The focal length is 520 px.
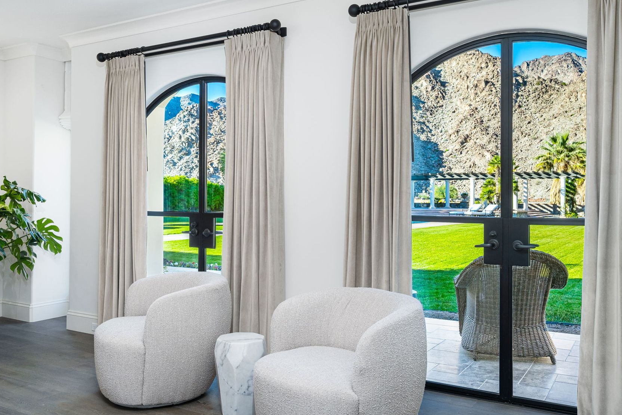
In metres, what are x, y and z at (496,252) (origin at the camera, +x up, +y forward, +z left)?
(-0.27, 3.21, -1.14)

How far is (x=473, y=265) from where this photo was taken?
333 centimetres

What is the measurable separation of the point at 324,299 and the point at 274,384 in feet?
2.25

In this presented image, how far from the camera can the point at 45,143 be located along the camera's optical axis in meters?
5.46

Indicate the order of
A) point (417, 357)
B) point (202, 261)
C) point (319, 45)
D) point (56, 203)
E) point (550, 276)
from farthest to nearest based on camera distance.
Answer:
point (56, 203), point (202, 261), point (319, 45), point (550, 276), point (417, 357)

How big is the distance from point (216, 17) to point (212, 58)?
0.32 meters

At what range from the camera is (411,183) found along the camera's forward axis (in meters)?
3.48

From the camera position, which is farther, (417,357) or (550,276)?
(550,276)

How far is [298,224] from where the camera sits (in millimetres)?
3802

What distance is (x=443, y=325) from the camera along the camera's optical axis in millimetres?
3447

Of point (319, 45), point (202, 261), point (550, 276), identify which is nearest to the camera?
point (550, 276)

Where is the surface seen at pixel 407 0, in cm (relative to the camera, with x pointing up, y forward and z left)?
(131, 329, -61)

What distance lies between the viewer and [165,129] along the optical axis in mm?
4706

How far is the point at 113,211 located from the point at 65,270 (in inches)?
66.6

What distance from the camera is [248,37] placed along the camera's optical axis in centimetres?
387

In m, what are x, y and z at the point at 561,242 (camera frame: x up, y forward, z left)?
(-0.21, 3.09, -1.48)

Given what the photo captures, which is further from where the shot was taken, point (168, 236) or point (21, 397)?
point (168, 236)

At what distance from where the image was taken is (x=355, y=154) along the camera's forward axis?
3.38 m

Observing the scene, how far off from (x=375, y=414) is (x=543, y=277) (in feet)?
4.78

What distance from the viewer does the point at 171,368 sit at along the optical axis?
3086 millimetres

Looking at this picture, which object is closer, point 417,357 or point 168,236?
point 417,357

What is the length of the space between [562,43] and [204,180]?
283 centimetres

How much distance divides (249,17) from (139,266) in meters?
2.23
